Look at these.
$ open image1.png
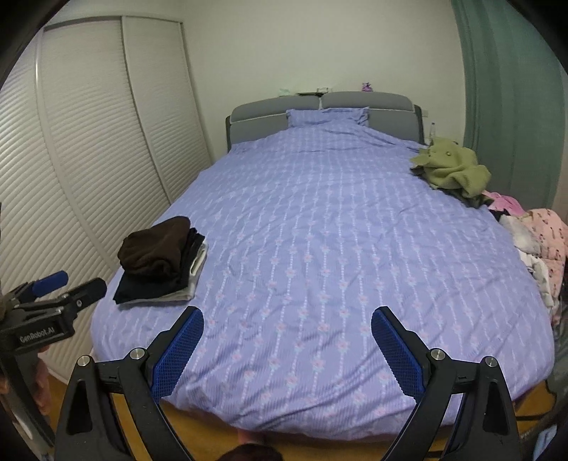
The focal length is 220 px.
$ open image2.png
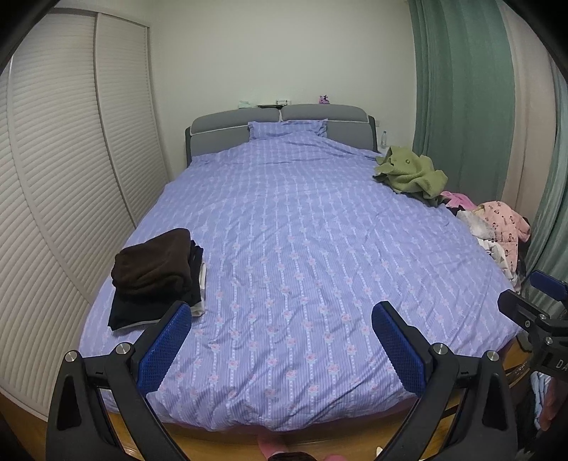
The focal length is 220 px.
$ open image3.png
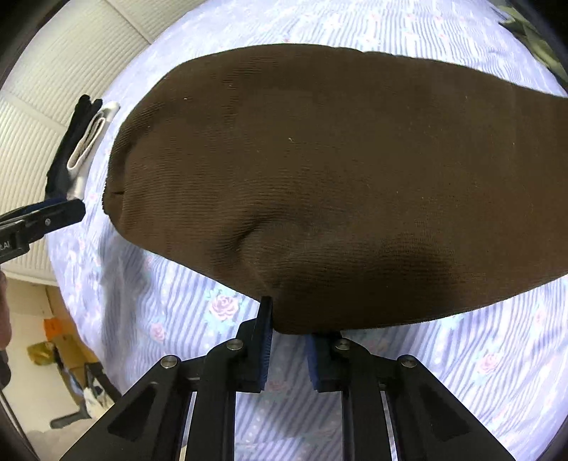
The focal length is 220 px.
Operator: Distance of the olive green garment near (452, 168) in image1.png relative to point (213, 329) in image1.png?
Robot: 1129 millimetres.
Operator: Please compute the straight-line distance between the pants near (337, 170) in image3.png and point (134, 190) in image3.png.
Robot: 148 millimetres.
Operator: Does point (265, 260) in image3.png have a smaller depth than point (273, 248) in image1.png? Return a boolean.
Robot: True
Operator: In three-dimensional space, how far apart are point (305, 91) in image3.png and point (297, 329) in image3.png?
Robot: 125 millimetres.
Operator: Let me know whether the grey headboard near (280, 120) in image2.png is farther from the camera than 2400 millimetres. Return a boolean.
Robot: False
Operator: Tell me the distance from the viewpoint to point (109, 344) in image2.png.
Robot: 450 millimetres.
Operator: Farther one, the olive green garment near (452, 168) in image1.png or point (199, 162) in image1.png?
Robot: Point (199, 162) in image1.png.
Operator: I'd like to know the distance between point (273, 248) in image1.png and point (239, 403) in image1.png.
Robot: 456 millimetres.
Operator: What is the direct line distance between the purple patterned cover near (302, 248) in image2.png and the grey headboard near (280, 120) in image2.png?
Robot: 1562 millimetres.
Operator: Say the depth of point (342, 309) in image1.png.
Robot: 495 millimetres.
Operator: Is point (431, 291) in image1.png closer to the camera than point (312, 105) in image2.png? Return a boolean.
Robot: True
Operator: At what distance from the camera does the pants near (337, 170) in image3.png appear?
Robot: 93 millimetres.
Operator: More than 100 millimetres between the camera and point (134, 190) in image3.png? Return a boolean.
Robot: True
